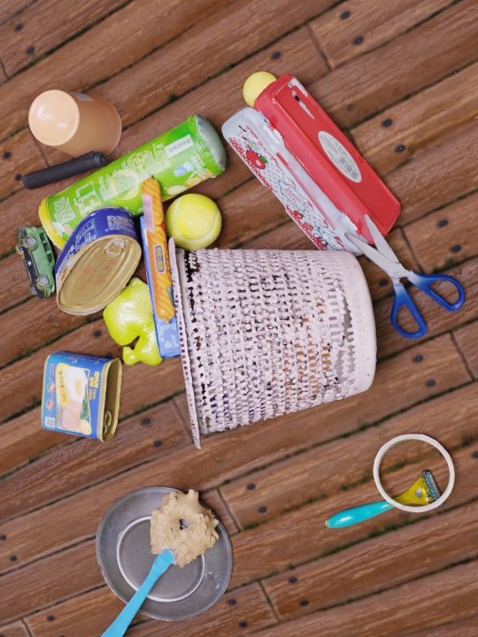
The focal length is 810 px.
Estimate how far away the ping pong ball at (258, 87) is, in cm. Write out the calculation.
Edge pixels: (271, 73), (245, 103)
Real span across the line of sight ≈ 4.4 cm
Span in the image = sqrt((271 - 245)^2 + (103 - 73)^2) = 40 px
Depth = focal length * real span / span in the image = 810 * 4.4 / 40 = 89.1 cm
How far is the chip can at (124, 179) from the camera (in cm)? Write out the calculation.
Edge pixels: (46, 233), (220, 136)
Real span across the line of sight ≈ 22.9 cm
Span in the image = sqrt((220 - 46)^2 + (233 - 136)^2) = 199 px
Depth = focal length * real span / span in the image = 810 * 22.9 / 199 = 93.2 cm
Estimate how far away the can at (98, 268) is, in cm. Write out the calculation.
Edge pixels: (131, 214), (62, 310)
Real span across the line of sight ≈ 13.7 cm
Span in the image = sqrt((131 - 62)^2 + (310 - 214)^2) = 118 px
Depth = focal length * real span / span in the image = 810 * 13.7 / 118 = 94.0 cm
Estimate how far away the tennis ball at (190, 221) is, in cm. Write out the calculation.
Edge pixels: (165, 221), (222, 221)
Real span across the line of sight ≈ 6.6 cm
Span in the image = 222 - 165 = 57 px
Depth = focal length * real span / span in the image = 810 * 6.6 / 57 = 93.8 cm
